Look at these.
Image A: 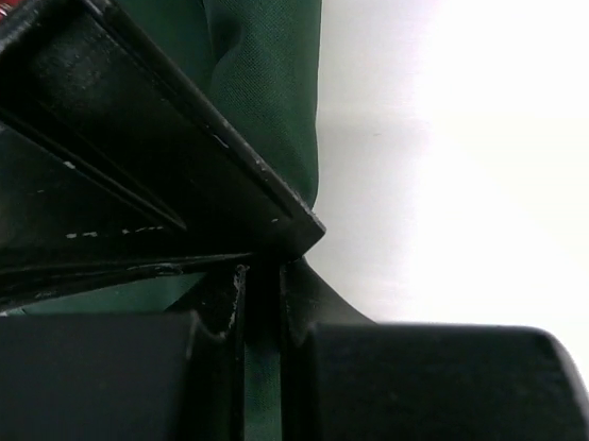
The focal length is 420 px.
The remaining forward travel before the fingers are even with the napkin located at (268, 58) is 2.8 cm.
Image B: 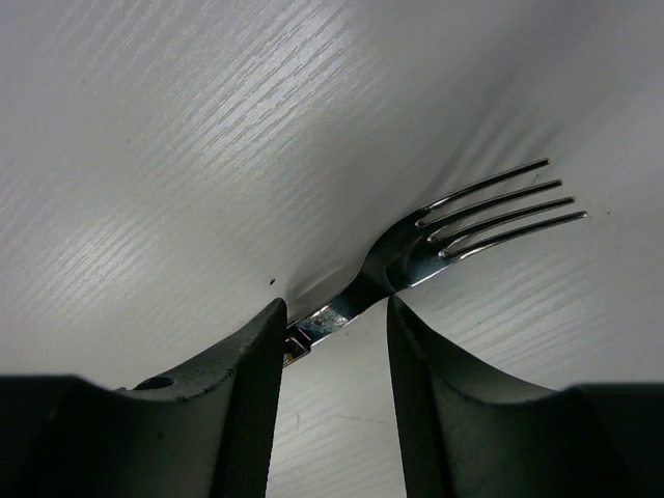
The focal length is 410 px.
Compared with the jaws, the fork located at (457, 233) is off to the right.
